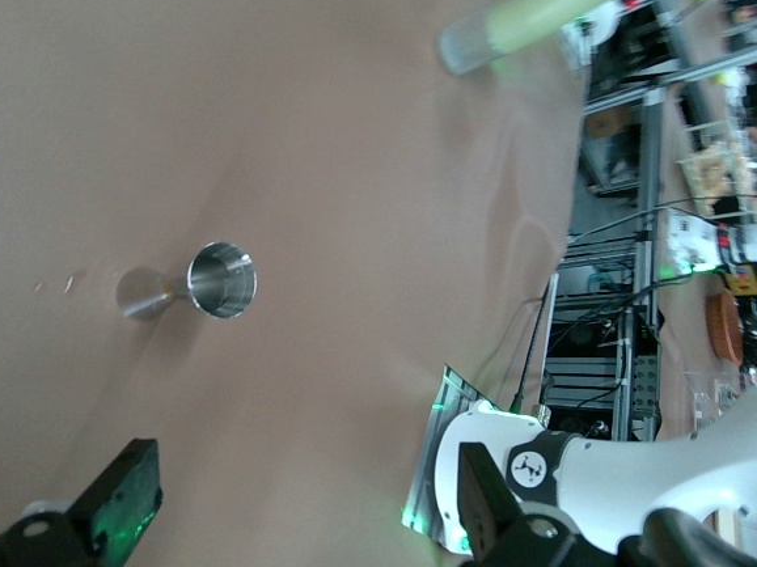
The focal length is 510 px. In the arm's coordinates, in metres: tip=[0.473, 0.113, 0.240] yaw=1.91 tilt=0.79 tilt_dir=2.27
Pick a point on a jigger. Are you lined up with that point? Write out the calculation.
Jigger: pixel (220, 282)
Going straight down, the gripper lands at: (74, 396)
Offset right in the image ≈ 0.056 m
Offset up in the image ≈ 0.074 m
Image right, in the arm's axes = (cos(yaw), sin(yaw)) = (cos(1.91), sin(1.91)) = (-0.333, 0.943)
Image up, in the arm's axes = (-sin(yaw), cos(yaw)) = (-0.943, -0.333)
Move = offset right × image right + offset up × image up = 0.056 × (-0.333, 0.943) + 0.074 × (-0.943, -0.333) = (-0.088, 0.028) m
New position = tip + move = (0.473, 0.113) + (-0.088, 0.028) = (0.385, 0.141) m
Distance to move = √((-0.088)² + 0.028²) = 0.092 m
Lined up (within 0.02 m)? 0.092 ≥ 0.02, so no
